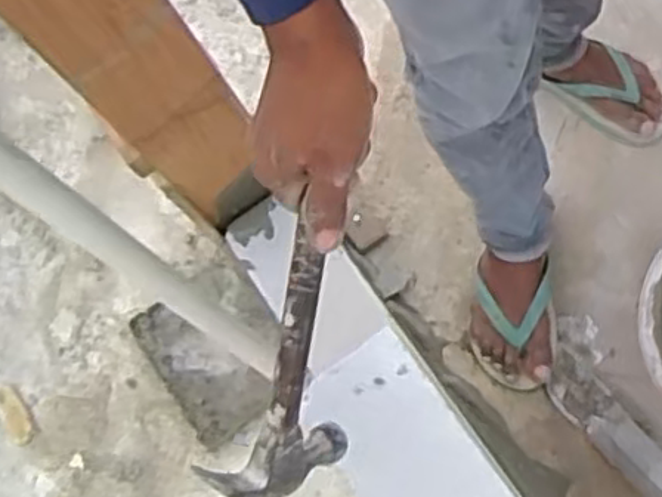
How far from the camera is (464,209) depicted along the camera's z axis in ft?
3.866

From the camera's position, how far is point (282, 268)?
100.3 cm

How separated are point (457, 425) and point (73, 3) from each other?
1.435 ft

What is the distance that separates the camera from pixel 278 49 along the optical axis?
1.617ft

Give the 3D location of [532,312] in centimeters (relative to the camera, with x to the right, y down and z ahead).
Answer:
(24.5, 7.8, 106.3)

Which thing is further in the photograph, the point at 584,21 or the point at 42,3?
the point at 584,21

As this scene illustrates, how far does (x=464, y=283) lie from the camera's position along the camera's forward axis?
114.2 cm

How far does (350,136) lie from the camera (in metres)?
0.503

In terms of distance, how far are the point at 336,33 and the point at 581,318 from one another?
0.707m

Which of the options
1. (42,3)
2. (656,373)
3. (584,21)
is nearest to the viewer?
(42,3)

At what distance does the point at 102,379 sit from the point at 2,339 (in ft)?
0.513

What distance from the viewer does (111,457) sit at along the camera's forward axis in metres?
1.180

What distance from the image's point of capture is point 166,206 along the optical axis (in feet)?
4.239

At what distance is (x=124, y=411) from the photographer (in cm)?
119.8

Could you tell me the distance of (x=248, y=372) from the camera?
1186mm

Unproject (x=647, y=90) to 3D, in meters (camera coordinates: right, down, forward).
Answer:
(0.433, -0.215, 1.156)

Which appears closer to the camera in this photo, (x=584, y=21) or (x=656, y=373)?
(x=656, y=373)

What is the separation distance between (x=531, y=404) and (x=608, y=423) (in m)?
0.102

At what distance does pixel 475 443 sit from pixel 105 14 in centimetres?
44.4

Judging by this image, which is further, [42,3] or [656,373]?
[656,373]

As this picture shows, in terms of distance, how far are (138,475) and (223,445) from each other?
0.111 metres

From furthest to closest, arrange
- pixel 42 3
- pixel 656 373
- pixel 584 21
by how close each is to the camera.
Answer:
pixel 584 21 → pixel 656 373 → pixel 42 3

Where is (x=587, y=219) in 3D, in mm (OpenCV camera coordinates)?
(333, -37, 1119)
